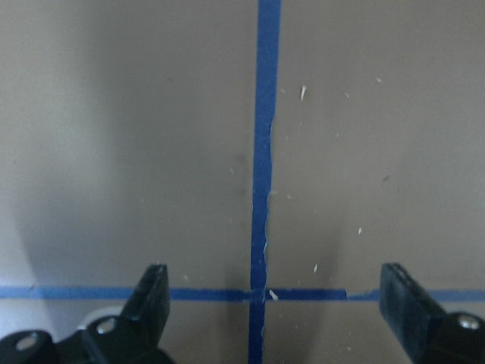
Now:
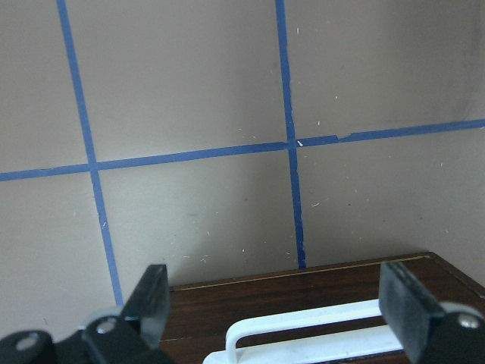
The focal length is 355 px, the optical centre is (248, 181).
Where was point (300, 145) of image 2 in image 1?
[273, 298]
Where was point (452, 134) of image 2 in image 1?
out of view
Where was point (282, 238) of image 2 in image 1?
out of view
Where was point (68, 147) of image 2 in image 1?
out of view
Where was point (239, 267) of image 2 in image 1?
out of view
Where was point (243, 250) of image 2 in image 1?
out of view
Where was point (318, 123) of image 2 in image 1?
[314, 267]
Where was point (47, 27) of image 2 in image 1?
out of view
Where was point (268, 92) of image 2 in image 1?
[221, 204]
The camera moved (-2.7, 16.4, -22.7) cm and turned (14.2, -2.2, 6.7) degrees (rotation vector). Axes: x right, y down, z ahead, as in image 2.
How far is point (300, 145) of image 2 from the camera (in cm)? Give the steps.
In image 1: (273, 298)
Lens distortion: small
With the camera's turn undone = (273, 298) rotated by (-14.2, 2.2, -6.7) degrees = (312, 402)
Parallax in y = 402 - 145 = 257 px
Pixels from centre = 402 - 181 = 221 px
Depth = (focal length * move down - pixels from centre * move ahead) / parallax = (355 * 16.4 - 221 * (-22.7)) / 257 = (5822 - (-5016.7)) / 257 = 10838.7 / 257 = 42.2 cm
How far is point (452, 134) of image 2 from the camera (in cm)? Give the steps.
In image 1: out of view, so can't triangulate
Depth ~ 41.9 cm
